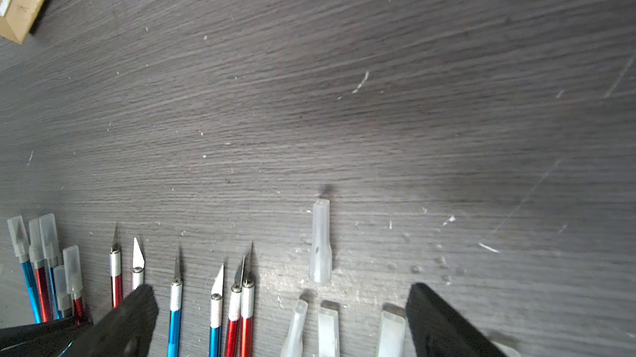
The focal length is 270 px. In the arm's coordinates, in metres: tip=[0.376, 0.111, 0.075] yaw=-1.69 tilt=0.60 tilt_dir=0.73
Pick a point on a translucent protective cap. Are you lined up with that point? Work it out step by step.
Translucent protective cap: pixel (320, 262)
Going straight down, the gripper lands at: (341, 231)
Gap right in the picture ≈ -0.007 m
Gap up in the picture ≈ -0.014 m
Picture right, in the arm's axes = (cos(yaw), sin(yaw)) = (cos(-1.69), sin(-1.69)) = (-0.119, -0.993)
Picture up, in the arm's axes = (-sin(yaw), cos(yaw)) = (0.993, -0.119)
Move = gap right × picture right + gap up × picture up = -0.007 × (-0.119, -0.993) + (-0.014) × (0.993, -0.119) = (-0.013, 0.009) m
Target = tip + move = (0.376, 0.111) + (-0.013, 0.009) = (0.363, 0.120) m
Length of the move = √((-0.013)² + 0.009²) = 0.016 m
Lined up (within 0.02 m)? 0.016 < 0.02, so yes
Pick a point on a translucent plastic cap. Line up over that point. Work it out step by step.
Translucent plastic cap: pixel (71, 263)
Going straight down, the gripper lands at: (341, 231)
Gap right in the picture ≈ -0.265 m
Gap up in the picture ≈ -0.078 m
Picture right, in the arm's axes = (cos(yaw), sin(yaw)) = (cos(-1.69), sin(-1.69)) = (-0.119, -0.993)
Picture up, in the arm's axes = (-sin(yaw), cos(yaw)) = (0.993, -0.119)
Move = gap right × picture right + gap up × picture up = -0.265 × (-0.119, -0.993) + (-0.078) × (0.993, -0.119) = (-0.046, 0.272) m
Target = tip + move = (0.376, 0.111) + (-0.046, 0.272) = (0.330, 0.383) m
Length of the move = √((-0.046)² + 0.272²) = 0.276 m
Lined up before moving (within 0.02 m)? 0.276 ≥ 0.02, so no
